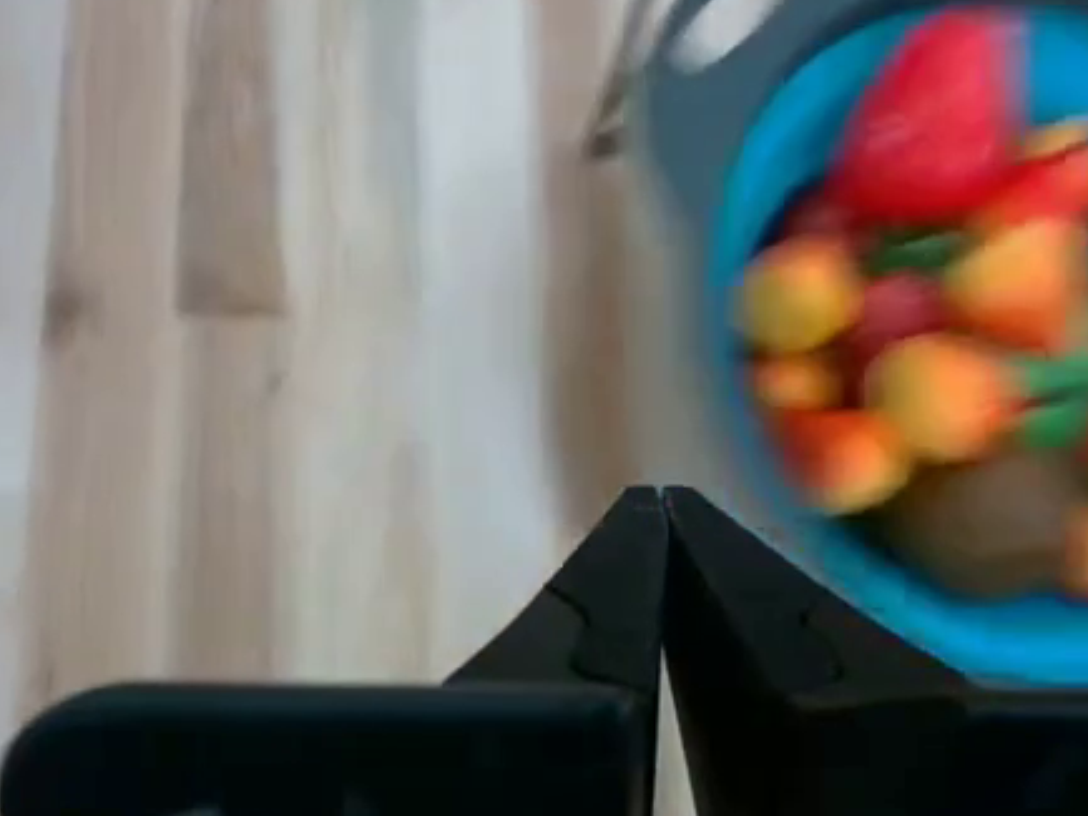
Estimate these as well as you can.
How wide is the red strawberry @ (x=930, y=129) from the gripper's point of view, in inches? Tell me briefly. The width of the red strawberry @ (x=930, y=129) is 1.7 inches.
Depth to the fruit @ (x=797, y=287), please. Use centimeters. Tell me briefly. The depth of the fruit @ (x=797, y=287) is 22.1 centimeters.
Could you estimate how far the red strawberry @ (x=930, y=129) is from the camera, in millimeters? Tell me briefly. From the viewpoint of this photo, the red strawberry @ (x=930, y=129) is 216 millimeters away.
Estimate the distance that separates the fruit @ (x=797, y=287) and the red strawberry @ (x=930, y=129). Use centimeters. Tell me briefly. The direct distance between the fruit @ (x=797, y=287) and the red strawberry @ (x=930, y=129) works out to 5.4 centimeters.
